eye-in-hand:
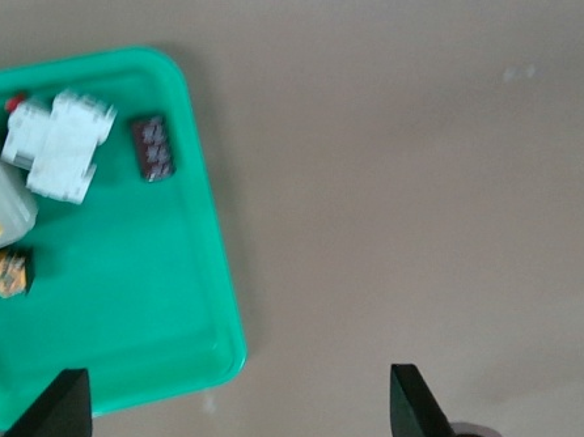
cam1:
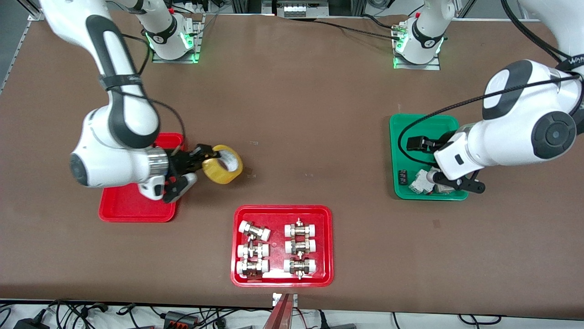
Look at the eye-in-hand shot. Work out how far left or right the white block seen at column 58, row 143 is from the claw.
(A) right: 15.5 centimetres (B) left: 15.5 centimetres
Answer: (B)
